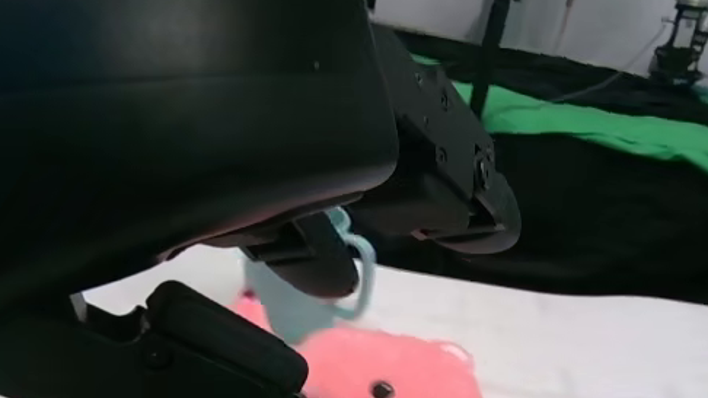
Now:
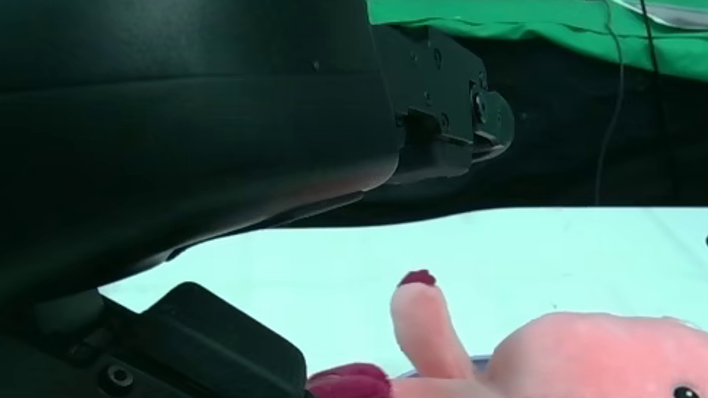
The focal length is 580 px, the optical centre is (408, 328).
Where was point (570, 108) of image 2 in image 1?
[701, 223]
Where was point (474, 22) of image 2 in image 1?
[630, 140]
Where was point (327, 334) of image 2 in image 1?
[526, 371]
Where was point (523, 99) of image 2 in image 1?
[661, 209]
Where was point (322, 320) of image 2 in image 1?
[521, 360]
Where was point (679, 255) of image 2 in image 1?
out of view
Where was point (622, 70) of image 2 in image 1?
out of view
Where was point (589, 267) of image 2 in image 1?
out of view
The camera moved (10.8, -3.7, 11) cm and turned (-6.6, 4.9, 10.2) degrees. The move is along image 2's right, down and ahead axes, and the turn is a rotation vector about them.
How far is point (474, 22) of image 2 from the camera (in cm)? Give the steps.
In image 1: (630, 140)
Lens distortion: small
With the camera's turn undone = (630, 140) rotated by (6.6, -4.9, -10.2) degrees = (541, 36)
Parallax in x = 541 − 474 = 67 px
Pixels from centre = 541 − 408 = 133 px
Depth = (focal length × move right − pixels from centre × move ahead) / parallax = (580 × 10.8 − 133 × 11) / 67 = (6264 − 1463) / 67 = 4801 / 67 = 71.7 cm
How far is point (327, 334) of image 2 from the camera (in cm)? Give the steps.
In image 1: (526, 371)
Lens distortion: small
With the camera's turn undone = (526, 371) rotated by (6.6, -4.9, -10.2) degrees = (475, 287)
Parallax in x = 475 − 327 = 148 px
Pixels from centre = 475 − 408 = 67 px
Depth = (focal length × move right − pixels from centre × move ahead) / parallax = (580 × 10.8 − 67 × 11) / 148 = (6264 − 737) / 148 = 5527 / 148 = 37.3 cm
